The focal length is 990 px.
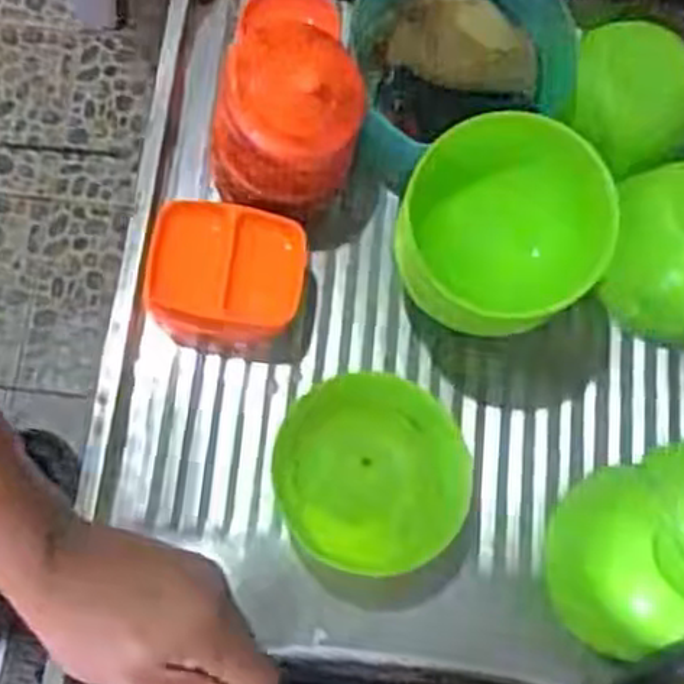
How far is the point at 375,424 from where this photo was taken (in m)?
0.568

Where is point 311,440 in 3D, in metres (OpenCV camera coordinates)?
(-0.018, 0.056, 0.577)

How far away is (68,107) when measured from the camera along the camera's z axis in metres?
1.477

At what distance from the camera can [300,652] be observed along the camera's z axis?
1.974 feet

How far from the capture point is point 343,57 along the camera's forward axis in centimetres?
57.6

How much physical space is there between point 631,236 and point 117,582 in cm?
37.7

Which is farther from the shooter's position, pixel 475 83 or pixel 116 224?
pixel 116 224

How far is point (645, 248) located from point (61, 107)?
1092mm

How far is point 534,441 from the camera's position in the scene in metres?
0.656

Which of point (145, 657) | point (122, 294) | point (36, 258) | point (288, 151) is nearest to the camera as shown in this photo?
point (145, 657)

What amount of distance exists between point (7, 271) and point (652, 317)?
1.031 m

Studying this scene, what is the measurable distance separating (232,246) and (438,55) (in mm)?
201

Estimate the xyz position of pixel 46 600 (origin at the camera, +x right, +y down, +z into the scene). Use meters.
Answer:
(-0.140, 0.123, 0.466)

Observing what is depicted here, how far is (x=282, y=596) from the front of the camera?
611mm

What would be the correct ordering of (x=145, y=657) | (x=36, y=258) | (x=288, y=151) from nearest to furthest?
1. (x=145, y=657)
2. (x=288, y=151)
3. (x=36, y=258)

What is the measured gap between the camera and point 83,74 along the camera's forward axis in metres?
1.487

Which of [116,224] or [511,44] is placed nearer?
[511,44]

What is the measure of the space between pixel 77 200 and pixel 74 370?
0.256 m

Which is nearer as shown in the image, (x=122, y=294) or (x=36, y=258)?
(x=122, y=294)

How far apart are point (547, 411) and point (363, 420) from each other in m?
0.143

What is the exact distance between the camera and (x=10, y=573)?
46.3cm

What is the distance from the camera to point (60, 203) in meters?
1.430

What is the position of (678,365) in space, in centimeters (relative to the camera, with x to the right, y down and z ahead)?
(26.8, 1.7, 83.4)
